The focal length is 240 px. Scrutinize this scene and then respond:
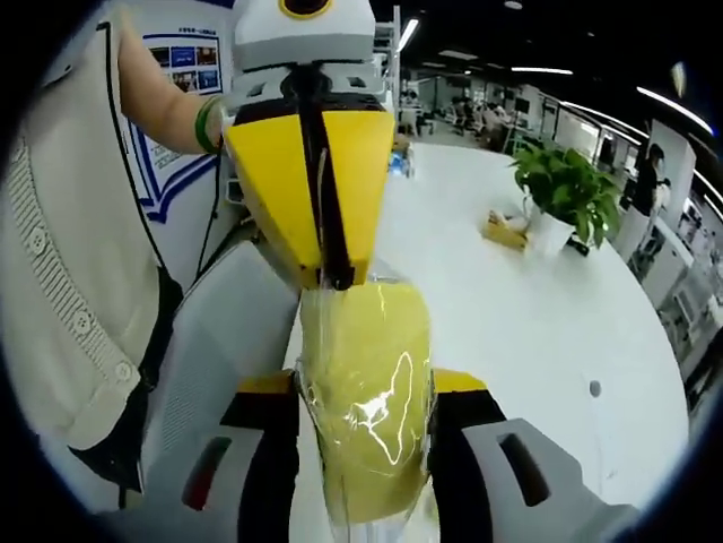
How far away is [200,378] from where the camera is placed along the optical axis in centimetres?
25.2

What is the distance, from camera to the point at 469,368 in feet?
1.14

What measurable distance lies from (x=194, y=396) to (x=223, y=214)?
77.26 inches

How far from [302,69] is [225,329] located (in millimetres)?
345

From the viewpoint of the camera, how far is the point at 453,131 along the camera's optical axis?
489.4cm

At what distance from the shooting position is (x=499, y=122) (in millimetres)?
4043

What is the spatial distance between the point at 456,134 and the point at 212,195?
5529 millimetres

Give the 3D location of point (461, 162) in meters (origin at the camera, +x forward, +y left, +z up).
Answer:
(1.182, -0.558, 0.599)

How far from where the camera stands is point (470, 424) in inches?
2.38

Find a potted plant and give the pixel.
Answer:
(566, 187)

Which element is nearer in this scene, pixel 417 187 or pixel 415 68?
pixel 417 187

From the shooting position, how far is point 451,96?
14.354 feet

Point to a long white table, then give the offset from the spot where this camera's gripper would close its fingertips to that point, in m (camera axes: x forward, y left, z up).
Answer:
(542, 328), offset (0.256, -0.365, -0.073)

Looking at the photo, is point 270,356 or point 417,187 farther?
point 417,187

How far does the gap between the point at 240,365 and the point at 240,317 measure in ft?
0.26

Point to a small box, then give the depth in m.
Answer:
(505, 230), 0.565 m

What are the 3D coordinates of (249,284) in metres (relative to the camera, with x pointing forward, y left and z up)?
(0.365, 0.190, -0.028)

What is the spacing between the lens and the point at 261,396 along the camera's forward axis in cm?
7.5

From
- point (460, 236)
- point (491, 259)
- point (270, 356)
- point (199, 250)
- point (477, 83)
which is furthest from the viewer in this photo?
point (477, 83)

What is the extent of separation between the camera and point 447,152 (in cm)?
135.9

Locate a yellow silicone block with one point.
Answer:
[366,386]
